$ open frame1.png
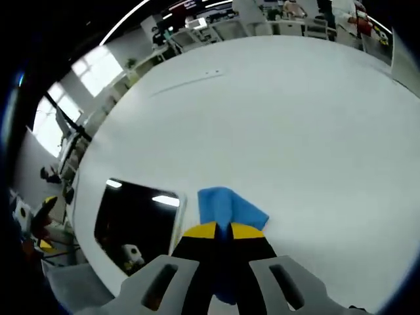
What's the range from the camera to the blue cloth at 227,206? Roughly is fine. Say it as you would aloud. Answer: Twelve centimetres
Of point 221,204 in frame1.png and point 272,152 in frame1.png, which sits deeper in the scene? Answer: Point 272,152 in frame1.png
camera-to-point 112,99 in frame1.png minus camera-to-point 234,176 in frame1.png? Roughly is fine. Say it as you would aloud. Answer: Three hundred nineteen centimetres
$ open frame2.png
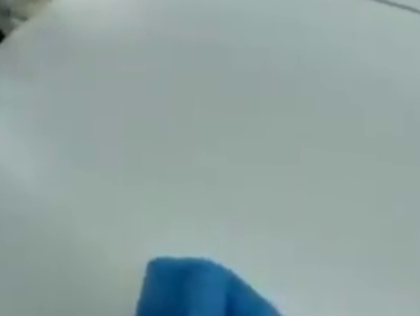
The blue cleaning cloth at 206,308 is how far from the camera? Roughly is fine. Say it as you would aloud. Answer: Eleven centimetres
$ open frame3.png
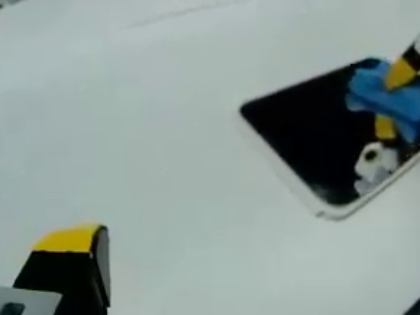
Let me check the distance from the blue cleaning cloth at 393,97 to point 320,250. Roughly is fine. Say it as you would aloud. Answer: Nineteen centimetres
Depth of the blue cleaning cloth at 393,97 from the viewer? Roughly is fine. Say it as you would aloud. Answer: Twenty-eight centimetres
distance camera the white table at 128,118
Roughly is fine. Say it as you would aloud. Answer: Thirty-five centimetres
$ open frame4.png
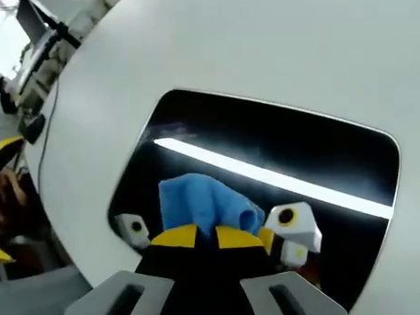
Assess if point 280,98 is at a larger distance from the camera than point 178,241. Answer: Yes
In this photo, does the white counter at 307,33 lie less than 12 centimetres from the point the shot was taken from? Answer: No
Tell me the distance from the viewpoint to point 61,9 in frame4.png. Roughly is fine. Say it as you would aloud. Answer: Two hundred twenty-six centimetres
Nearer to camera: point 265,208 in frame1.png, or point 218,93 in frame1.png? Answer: Point 265,208 in frame1.png
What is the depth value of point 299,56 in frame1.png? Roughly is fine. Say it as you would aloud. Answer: Thirty centimetres
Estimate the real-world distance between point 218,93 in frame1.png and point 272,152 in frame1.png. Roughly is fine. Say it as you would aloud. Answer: Nineteen centimetres
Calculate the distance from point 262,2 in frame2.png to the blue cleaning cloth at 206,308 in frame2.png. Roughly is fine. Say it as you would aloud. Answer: Twenty-nine centimetres
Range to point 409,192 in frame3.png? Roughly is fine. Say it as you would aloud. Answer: Twenty-three centimetres
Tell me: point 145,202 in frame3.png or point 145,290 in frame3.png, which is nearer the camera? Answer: Point 145,290 in frame3.png
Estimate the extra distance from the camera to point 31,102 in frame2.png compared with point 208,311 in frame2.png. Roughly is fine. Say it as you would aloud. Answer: Eighteen centimetres
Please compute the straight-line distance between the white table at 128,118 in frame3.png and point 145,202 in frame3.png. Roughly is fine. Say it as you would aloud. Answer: Twelve centimetres
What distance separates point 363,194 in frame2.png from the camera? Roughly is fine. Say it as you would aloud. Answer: Fifteen centimetres
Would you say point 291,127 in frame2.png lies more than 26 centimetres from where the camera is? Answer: No
